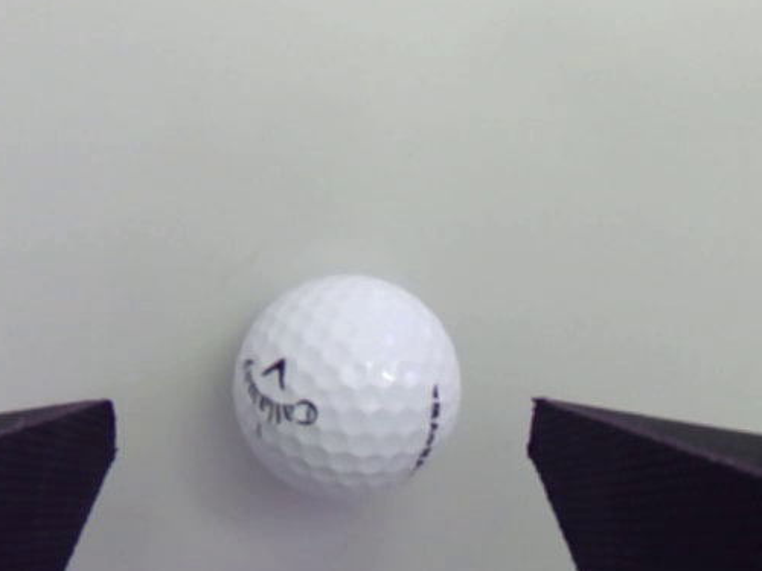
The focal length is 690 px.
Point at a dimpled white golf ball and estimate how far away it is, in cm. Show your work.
Pixel: (343, 369)
Opposite edges: (233, 385), (459, 385)
Apparent span = 459 - 233 = 226 px
True span ~ 4.0 cm
Distance = focal length * true span / apparent span = 690 * 4.0 / 226 = 12.2 cm
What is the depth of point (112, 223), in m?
0.148
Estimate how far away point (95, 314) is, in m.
0.151
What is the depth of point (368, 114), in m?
0.146
